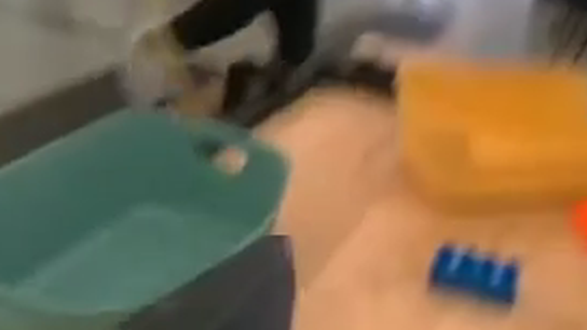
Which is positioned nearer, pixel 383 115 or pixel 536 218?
pixel 536 218

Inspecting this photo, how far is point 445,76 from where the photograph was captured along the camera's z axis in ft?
2.19

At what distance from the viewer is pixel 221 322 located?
7.8 centimetres

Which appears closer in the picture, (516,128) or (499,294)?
(499,294)

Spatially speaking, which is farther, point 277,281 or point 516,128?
point 516,128

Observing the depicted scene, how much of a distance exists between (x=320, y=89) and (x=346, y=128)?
0.313 ft

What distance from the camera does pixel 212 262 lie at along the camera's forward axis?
50.9 cm

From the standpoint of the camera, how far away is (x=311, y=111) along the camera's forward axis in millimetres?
750

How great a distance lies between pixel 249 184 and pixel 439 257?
0.15 m

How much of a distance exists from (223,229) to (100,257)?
0.09 meters

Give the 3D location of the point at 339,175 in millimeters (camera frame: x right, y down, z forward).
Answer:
(44, 10, 631)

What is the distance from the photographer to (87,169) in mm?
505

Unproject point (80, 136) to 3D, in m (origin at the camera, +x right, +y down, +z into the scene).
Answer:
(-0.137, -0.019, 0.493)

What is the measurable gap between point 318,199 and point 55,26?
300.7 cm

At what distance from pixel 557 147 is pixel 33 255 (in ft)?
1.56

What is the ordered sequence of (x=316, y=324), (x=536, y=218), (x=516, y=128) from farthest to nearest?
1. (x=516, y=128)
2. (x=536, y=218)
3. (x=316, y=324)

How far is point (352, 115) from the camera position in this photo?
29.32 inches

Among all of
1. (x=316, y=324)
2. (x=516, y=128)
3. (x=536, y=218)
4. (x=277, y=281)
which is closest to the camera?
(x=277, y=281)

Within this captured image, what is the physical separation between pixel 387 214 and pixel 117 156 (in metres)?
0.21

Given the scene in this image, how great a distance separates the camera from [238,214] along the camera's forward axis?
52.8 centimetres

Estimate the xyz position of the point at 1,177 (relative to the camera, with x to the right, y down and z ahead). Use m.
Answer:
(-0.168, 0.007, 0.444)

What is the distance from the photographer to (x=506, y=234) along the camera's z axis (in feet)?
1.84

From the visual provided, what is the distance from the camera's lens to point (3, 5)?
3530 mm
